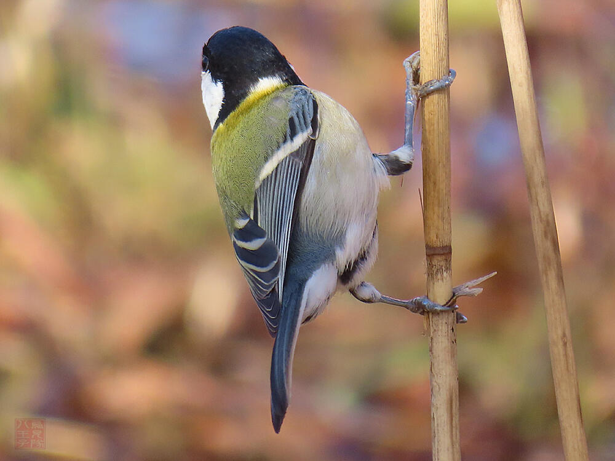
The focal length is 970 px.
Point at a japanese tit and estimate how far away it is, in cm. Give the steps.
Position in the image: (291, 189)
Opposite edges: (257, 32), (278, 429)
Span in the image = sqrt((278 - 257)^2 + (429 - 32)^2) = 398 px
Real span ≈ 11.5 cm
Distance from the camera = focal length * real span / span in the image = 970 * 11.5 / 398 = 28.0 cm
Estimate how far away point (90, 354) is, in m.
0.376
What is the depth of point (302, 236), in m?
0.280
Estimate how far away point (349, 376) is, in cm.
39.0
